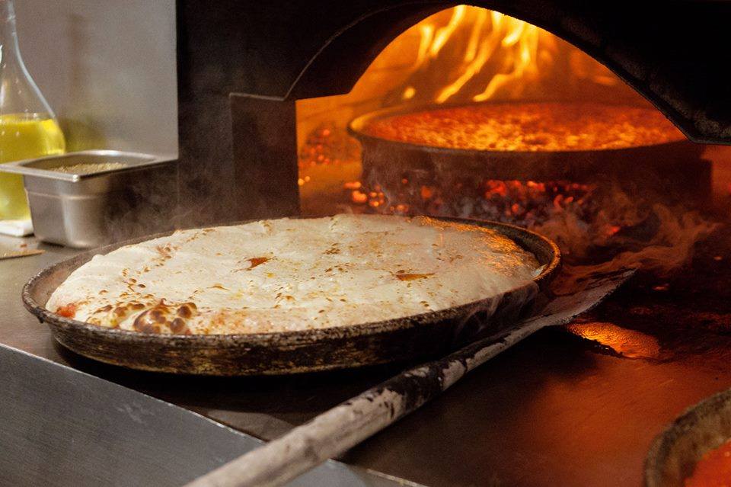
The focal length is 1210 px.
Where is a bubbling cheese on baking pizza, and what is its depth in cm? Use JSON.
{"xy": [294, 276], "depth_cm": 97.8}
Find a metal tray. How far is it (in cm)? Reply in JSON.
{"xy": [293, 344], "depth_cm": 85.3}
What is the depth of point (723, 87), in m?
0.97
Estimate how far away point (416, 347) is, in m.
0.89
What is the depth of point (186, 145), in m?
1.29
